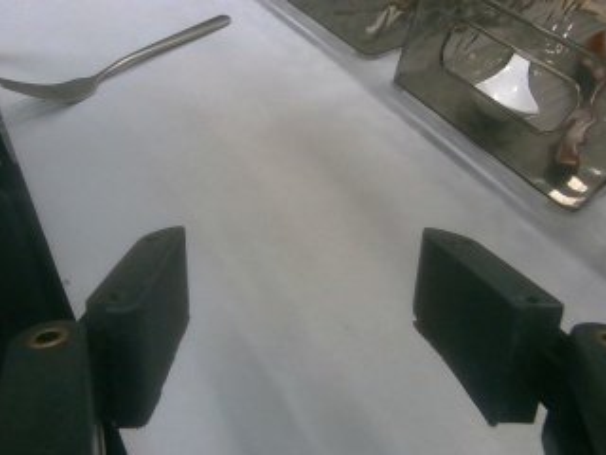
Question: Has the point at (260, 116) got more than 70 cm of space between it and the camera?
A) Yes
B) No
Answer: B) No

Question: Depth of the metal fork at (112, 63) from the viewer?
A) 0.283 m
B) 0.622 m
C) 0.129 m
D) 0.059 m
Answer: A) 0.283 m

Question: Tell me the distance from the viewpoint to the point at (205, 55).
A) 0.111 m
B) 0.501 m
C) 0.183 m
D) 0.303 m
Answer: D) 0.303 m

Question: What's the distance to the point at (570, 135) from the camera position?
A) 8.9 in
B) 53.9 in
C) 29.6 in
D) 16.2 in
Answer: A) 8.9 in

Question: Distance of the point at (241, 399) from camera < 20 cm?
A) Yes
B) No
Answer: A) Yes

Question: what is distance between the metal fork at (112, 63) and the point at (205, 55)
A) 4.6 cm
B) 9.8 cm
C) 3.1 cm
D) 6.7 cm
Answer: D) 6.7 cm

